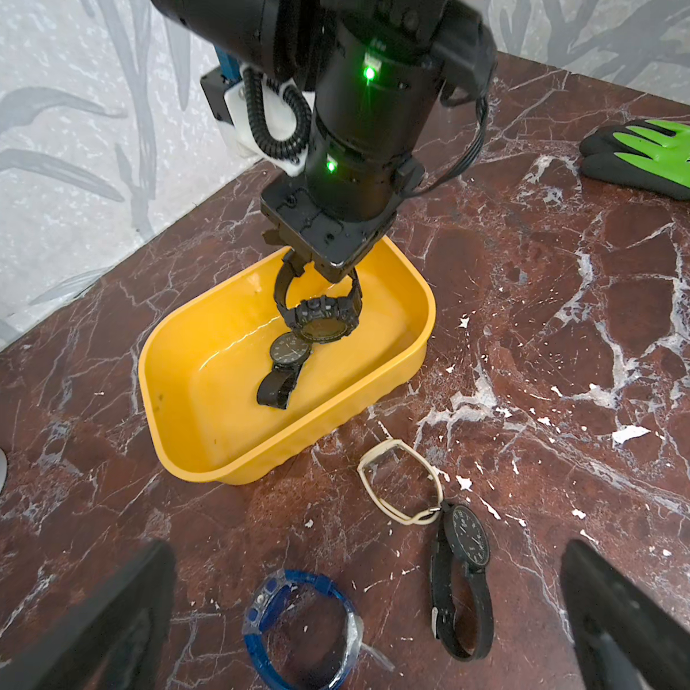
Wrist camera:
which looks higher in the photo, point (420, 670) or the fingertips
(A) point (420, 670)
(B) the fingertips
(B) the fingertips
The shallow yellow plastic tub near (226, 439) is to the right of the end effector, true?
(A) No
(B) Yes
(A) No
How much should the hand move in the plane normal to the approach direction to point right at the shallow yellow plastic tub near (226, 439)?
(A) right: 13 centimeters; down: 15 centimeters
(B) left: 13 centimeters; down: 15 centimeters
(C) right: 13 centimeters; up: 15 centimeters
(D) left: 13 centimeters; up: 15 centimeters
(B) left: 13 centimeters; down: 15 centimeters
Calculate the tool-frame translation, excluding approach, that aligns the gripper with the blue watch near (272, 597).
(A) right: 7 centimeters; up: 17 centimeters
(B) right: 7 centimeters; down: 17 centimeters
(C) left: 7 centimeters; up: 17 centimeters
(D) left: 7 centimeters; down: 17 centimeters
(D) left: 7 centimeters; down: 17 centimeters
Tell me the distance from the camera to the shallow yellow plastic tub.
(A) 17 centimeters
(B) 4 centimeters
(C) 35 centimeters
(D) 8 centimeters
(C) 35 centimeters
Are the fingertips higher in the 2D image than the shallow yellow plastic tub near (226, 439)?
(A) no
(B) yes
(A) no
